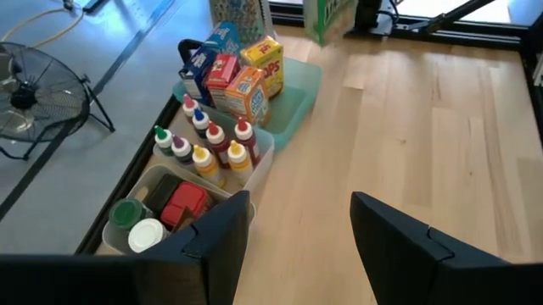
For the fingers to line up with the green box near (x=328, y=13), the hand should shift 6.9 cm to the right.
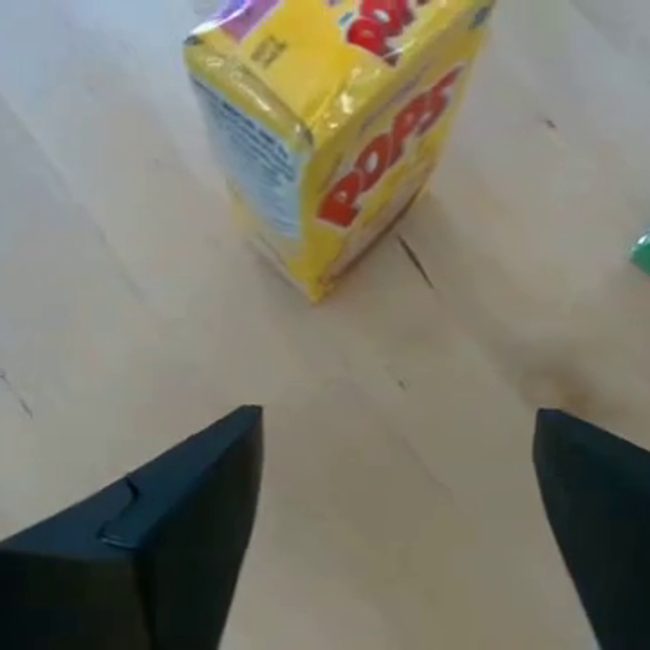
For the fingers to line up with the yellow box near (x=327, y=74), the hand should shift 1.4 cm to the left.
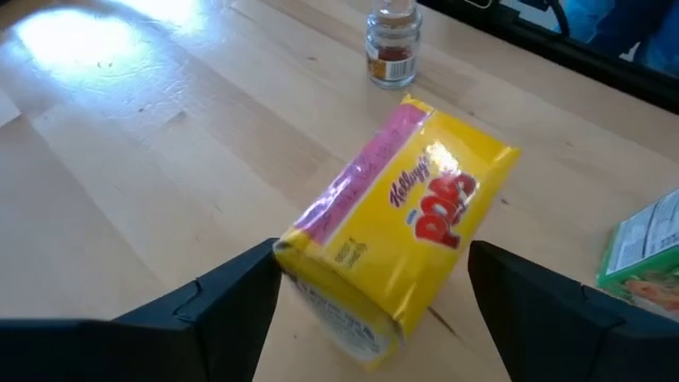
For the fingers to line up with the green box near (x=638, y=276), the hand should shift 13.7 cm to the right.
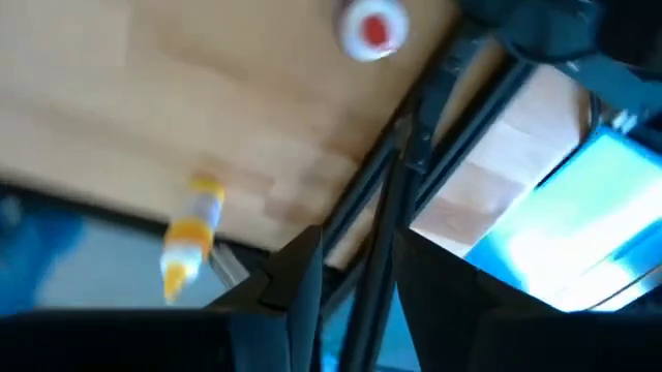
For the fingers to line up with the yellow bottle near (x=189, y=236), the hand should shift 11.7 cm to the left.
